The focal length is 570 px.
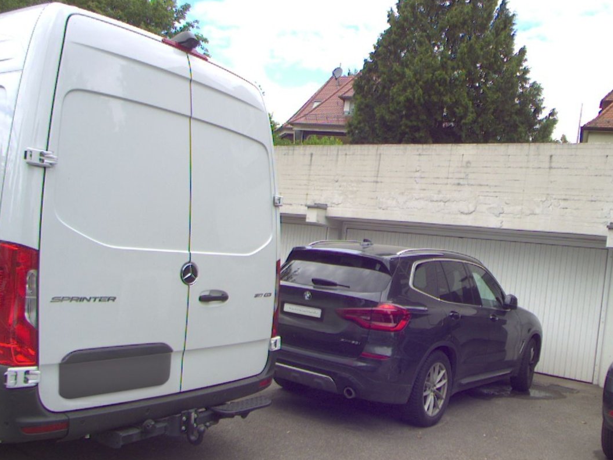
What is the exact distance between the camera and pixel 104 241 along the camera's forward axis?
3206 millimetres

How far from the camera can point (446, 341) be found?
5.21 metres

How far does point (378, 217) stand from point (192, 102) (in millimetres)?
6886

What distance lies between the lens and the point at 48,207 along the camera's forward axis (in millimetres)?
3024

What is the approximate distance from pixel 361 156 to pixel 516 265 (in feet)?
11.0

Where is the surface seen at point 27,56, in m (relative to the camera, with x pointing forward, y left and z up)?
(3.13, 1.35, 0.81)

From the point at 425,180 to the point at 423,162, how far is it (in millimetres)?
316

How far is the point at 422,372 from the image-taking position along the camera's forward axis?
4955mm

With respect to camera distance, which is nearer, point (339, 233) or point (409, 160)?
point (409, 160)

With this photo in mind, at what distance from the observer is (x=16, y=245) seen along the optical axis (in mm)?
2948

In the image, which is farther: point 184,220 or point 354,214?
point 354,214

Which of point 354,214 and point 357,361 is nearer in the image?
point 357,361

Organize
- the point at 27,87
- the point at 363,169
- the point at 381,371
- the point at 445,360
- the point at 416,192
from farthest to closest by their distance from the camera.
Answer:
the point at 363,169, the point at 416,192, the point at 445,360, the point at 381,371, the point at 27,87

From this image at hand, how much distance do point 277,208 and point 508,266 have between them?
20.2ft

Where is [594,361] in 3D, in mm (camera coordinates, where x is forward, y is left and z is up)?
(8212, -4414, -1922)

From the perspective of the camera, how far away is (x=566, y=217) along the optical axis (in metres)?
8.16

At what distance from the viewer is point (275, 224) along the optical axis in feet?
13.9

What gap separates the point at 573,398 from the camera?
7103 mm

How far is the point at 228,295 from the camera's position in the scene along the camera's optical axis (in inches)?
150

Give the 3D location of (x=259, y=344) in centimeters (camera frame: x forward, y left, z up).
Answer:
(410, 33, -78)

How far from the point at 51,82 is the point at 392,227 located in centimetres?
819

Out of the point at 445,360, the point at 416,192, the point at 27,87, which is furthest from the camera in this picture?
the point at 416,192

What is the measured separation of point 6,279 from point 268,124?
2016 mm
